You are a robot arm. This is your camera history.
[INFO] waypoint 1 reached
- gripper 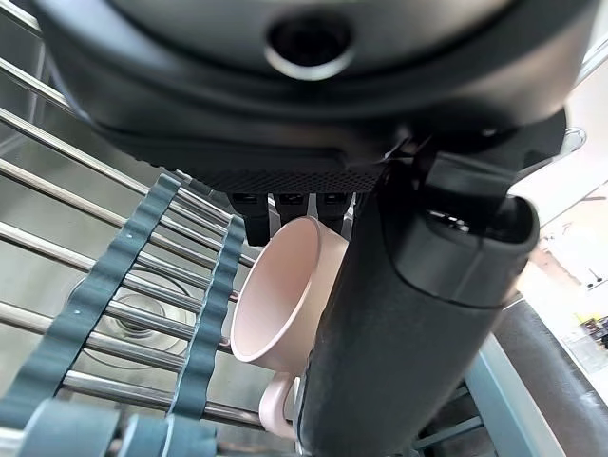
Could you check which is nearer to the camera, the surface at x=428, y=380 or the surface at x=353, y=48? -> The surface at x=353, y=48 is nearer.
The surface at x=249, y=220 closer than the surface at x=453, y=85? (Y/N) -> N
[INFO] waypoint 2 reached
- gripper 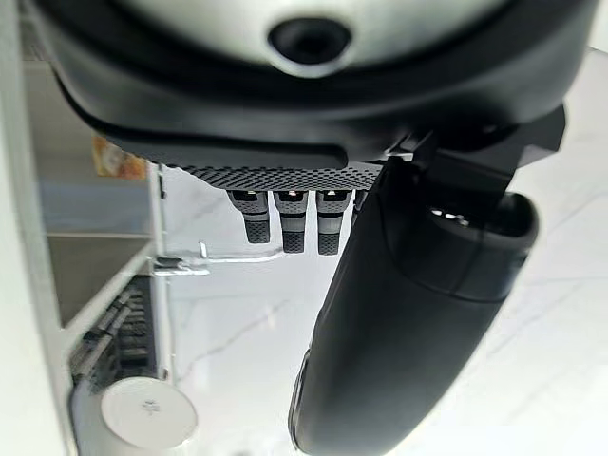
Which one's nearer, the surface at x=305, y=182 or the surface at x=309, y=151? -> Closer: the surface at x=309, y=151
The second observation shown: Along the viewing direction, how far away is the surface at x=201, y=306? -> Around 665 millimeters.
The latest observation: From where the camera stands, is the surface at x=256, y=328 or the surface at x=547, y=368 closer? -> The surface at x=256, y=328, I think.
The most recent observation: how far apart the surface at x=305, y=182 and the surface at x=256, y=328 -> That's roughly 654 millimeters.
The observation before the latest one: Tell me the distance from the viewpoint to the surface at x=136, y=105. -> The camera is 49 millimeters from the surface at x=136, y=105.
